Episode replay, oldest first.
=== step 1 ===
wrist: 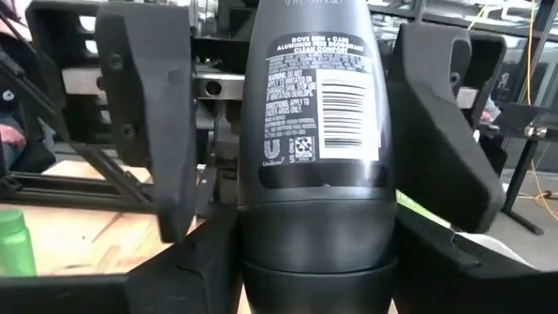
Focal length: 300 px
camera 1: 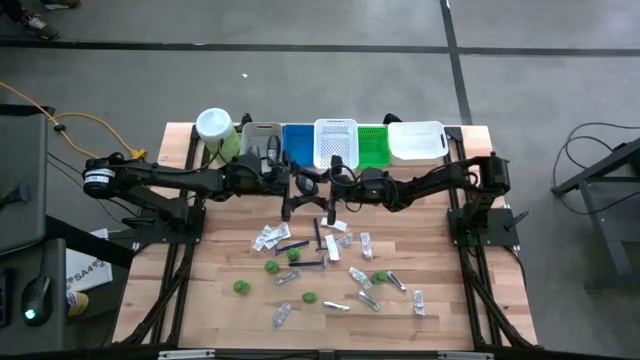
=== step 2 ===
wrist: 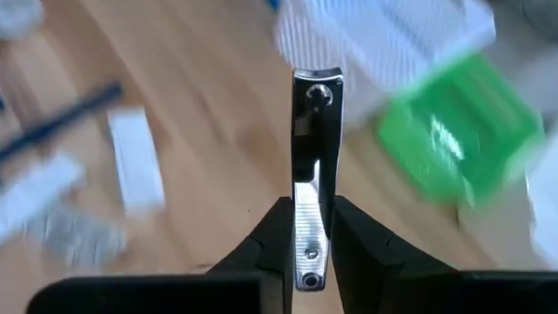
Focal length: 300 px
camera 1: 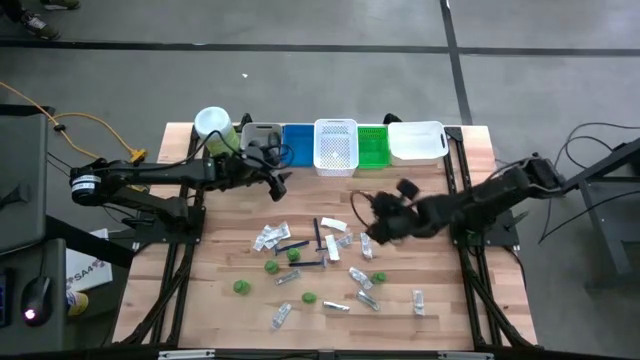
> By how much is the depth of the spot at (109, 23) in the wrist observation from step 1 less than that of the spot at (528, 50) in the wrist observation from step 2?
2093 millimetres.
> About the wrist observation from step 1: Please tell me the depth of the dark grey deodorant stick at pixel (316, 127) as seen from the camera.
About 74 millimetres.
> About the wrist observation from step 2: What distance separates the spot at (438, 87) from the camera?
About 350 millimetres.
